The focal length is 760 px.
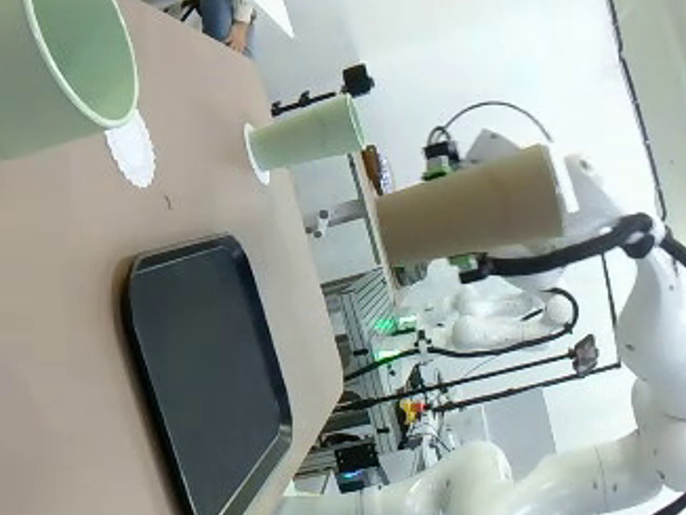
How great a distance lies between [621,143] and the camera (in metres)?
3.746

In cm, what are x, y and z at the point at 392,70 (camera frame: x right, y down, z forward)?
(25.1, -91.4, 365.6)

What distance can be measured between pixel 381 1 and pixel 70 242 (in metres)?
3.311

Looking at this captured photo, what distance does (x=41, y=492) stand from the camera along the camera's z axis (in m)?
0.423

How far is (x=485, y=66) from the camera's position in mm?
3658

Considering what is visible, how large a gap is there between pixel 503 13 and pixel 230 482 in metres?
3.356

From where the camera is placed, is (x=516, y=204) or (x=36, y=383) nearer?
(x=36, y=383)

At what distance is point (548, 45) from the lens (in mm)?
3654

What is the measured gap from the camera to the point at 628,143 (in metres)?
3.749

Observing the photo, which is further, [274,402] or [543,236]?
[274,402]

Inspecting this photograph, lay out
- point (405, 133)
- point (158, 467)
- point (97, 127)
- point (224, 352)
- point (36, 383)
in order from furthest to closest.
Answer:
point (405, 133) → point (224, 352) → point (158, 467) → point (36, 383) → point (97, 127)

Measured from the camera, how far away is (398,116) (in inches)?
145.23

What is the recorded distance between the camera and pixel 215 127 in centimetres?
108.8

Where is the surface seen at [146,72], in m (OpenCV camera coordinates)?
(-0.225, -0.221, 0.858)

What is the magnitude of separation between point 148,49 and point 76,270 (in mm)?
420

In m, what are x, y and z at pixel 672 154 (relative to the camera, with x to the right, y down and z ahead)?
(1.867, -0.612, 4.049)

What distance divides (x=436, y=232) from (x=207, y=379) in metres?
0.277

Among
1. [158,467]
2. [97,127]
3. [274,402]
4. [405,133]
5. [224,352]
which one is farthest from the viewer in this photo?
[405,133]

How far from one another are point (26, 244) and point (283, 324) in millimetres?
658

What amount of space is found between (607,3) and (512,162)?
3437mm

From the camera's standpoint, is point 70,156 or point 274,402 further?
point 274,402

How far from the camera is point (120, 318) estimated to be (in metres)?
0.612

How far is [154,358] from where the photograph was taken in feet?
2.131
